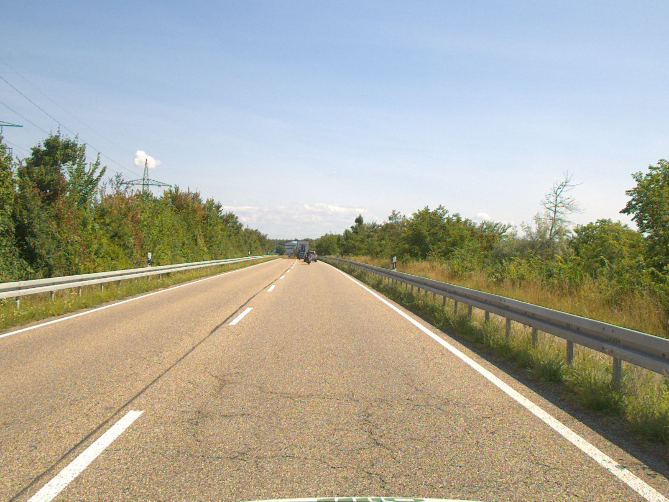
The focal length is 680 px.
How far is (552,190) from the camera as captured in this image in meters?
40.6

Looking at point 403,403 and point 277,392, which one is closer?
point 403,403

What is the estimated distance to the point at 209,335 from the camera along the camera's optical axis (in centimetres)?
1207

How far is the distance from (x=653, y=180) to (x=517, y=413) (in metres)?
16.7

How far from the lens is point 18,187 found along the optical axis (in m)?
24.8

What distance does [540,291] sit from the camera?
1951 centimetres

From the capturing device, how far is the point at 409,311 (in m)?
16.9

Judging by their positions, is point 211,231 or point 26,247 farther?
point 211,231

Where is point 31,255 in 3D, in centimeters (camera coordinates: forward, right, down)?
(2346, -1052, 16)

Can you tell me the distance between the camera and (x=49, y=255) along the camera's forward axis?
76.3 feet

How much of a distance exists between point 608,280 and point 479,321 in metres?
8.23

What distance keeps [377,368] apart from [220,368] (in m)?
2.04

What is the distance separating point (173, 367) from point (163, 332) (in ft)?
12.4

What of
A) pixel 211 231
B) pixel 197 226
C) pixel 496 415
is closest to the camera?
pixel 496 415

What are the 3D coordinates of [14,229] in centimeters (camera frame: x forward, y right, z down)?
(2180, -1032, -66)

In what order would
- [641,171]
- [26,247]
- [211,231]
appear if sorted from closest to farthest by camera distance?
1. [641,171]
2. [26,247]
3. [211,231]

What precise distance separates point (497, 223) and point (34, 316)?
155 ft

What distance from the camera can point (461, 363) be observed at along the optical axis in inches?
359

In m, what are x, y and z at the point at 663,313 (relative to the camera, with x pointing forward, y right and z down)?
(13.87, 6.75, 1.23)

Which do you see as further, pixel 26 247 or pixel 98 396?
pixel 26 247

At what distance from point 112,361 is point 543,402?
5722mm

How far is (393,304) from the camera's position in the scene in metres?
19.0

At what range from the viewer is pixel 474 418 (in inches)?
244
